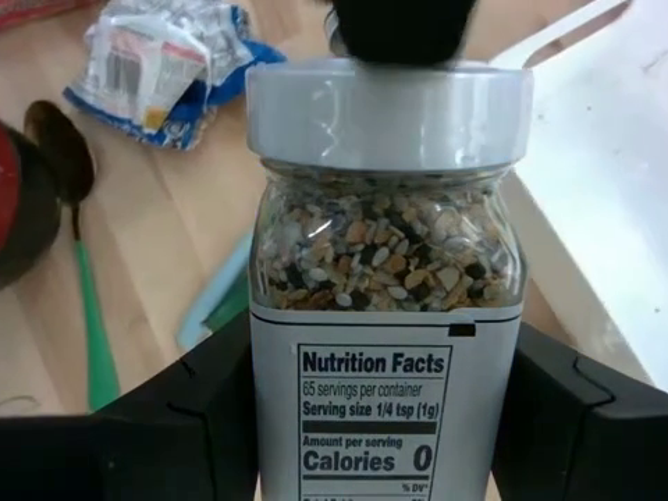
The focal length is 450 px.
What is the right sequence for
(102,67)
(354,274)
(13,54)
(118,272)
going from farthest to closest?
1. (13,54)
2. (118,272)
3. (102,67)
4. (354,274)

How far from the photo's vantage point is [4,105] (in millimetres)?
320

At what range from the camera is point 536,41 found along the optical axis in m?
0.203

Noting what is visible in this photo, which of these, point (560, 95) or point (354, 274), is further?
point (560, 95)

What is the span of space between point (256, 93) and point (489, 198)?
0.036 metres

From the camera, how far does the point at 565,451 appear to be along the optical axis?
0.227 ft

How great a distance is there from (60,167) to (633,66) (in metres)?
0.355

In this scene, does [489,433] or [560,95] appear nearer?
[489,433]

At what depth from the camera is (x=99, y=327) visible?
287mm

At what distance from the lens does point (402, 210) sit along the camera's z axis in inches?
2.39

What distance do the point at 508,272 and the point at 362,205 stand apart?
0.023 metres

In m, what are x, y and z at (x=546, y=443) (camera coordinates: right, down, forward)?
(0.035, 0.031, 0.074)

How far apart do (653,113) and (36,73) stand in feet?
1.331

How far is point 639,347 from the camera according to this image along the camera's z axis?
245mm

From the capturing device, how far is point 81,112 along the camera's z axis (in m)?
0.312

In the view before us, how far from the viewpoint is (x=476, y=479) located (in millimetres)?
76

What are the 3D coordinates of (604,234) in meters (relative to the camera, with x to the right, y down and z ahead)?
(0.153, -0.009, 0.255)

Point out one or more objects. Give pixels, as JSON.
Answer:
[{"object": "clear seasoning jar", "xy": [384, 265]}]
